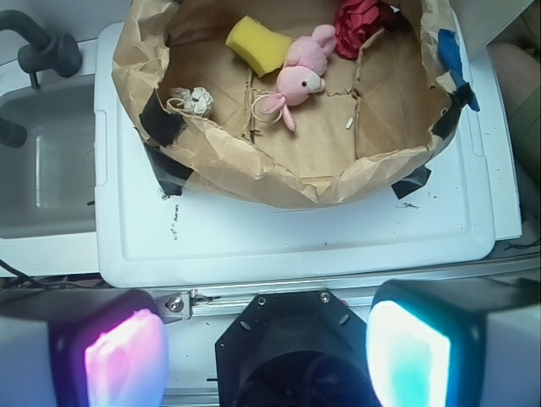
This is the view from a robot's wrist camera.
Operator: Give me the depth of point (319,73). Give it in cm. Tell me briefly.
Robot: Depth: 26.7 centimeters.
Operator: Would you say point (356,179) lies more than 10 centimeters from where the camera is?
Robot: Yes
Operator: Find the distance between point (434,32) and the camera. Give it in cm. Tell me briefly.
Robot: Looks like 18.5 centimeters.
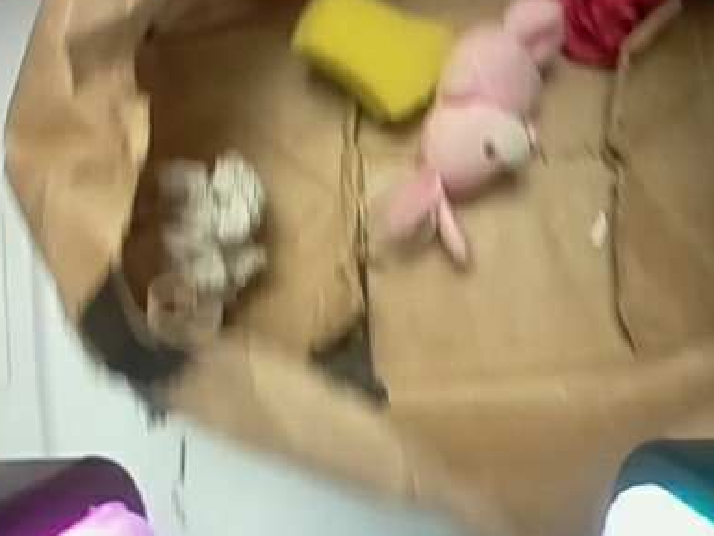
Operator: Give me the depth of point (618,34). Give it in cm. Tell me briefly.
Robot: Depth: 23.9 centimeters.
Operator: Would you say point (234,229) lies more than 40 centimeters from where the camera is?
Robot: No
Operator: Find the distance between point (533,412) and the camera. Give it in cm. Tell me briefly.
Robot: Looks like 24.4 centimeters.
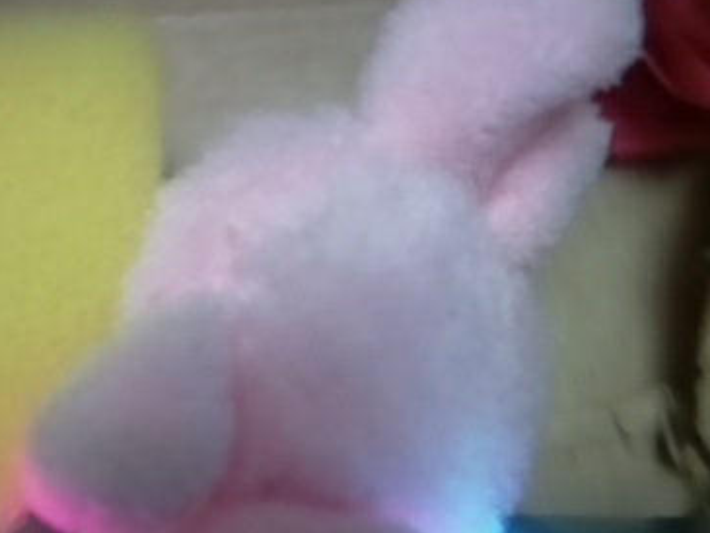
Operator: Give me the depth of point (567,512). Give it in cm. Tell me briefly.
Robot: Depth: 8.8 centimeters.
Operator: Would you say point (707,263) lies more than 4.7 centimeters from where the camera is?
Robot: Yes
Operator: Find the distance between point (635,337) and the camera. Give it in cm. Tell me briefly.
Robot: Looks like 9.6 centimeters.
